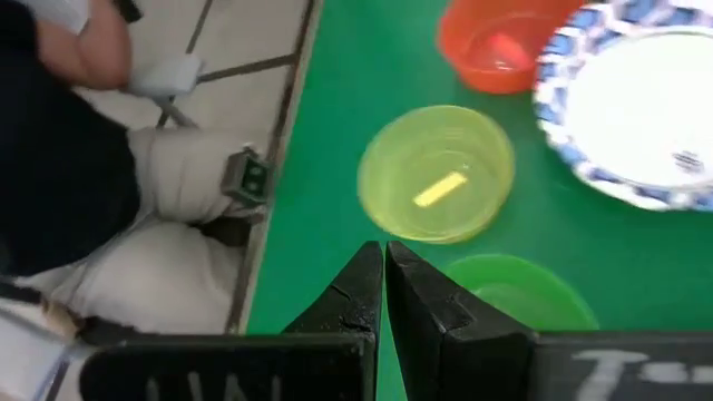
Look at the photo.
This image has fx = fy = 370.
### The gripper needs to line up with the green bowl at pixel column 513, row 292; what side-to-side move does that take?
10.9 cm to the right.

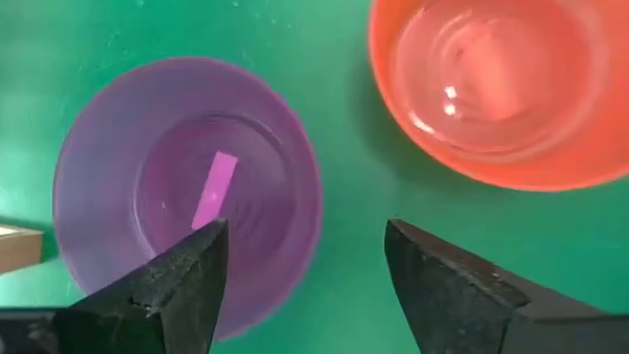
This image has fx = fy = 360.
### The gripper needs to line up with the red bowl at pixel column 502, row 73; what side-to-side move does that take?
9.6 cm to the right.

